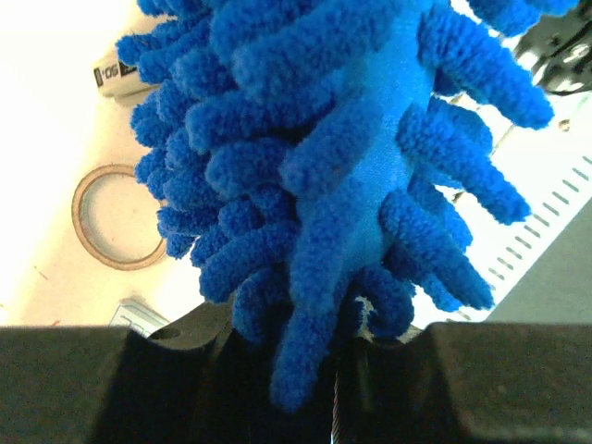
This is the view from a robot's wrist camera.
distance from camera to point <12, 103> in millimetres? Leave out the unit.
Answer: 310
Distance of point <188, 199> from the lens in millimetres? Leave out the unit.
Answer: 85
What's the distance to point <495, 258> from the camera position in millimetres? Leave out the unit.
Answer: 298
